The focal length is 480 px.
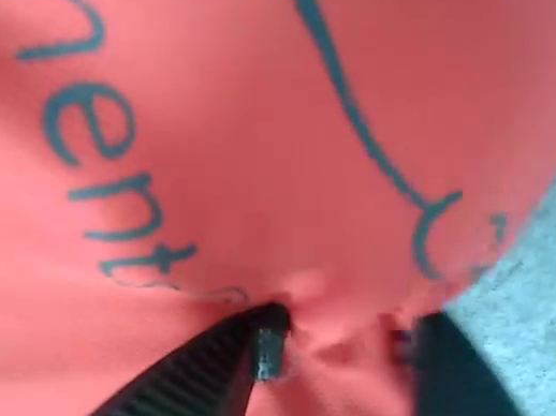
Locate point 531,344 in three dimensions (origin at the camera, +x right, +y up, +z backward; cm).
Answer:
(7.0, -3.8, -12.9)

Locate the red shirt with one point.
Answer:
(217, 131)

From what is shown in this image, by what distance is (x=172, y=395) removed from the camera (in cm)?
9.2

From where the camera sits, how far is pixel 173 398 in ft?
0.299

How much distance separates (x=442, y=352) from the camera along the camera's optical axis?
9.8 cm

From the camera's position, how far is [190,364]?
0.100m

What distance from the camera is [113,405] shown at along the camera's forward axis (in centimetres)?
8.8

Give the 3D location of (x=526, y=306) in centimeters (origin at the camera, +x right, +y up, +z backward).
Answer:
(6.3, -2.5, -11.9)

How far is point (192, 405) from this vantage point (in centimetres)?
9.0

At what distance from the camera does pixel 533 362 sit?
13.4cm

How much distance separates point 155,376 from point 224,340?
0.018 m

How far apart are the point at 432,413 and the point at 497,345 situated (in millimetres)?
55

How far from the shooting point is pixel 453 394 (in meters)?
0.087
